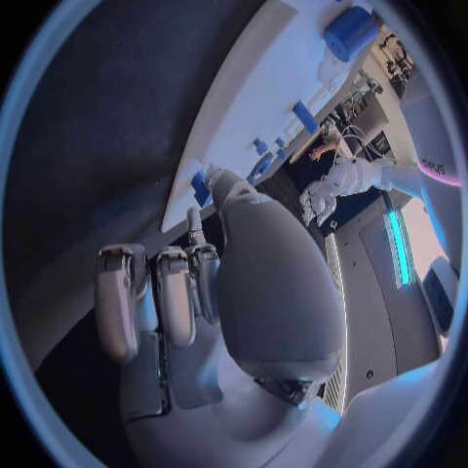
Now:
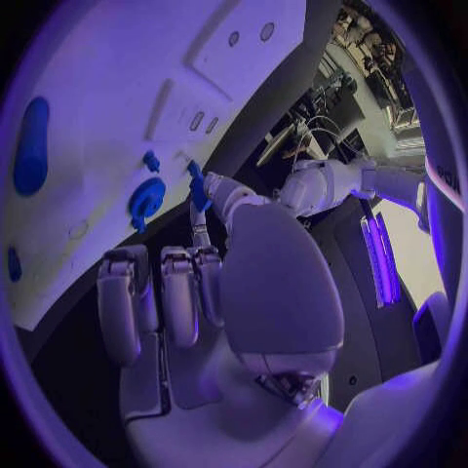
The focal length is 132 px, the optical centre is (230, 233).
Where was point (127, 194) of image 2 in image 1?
[261, 156]
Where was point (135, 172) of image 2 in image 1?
[271, 145]
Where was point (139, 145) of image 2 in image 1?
[281, 132]
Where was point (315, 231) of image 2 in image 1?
[341, 231]
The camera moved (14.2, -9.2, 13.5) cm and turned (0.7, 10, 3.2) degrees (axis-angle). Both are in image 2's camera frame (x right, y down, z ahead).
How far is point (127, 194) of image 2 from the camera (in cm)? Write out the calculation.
Match in image 1: (261, 156)
Lens distortion: too large to triangulate
Depth by eye ≈ 13.2 cm
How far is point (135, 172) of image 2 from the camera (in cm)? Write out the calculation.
Match in image 1: (271, 145)
Lens distortion: too large to triangulate
Depth by eye ≈ 12.1 cm
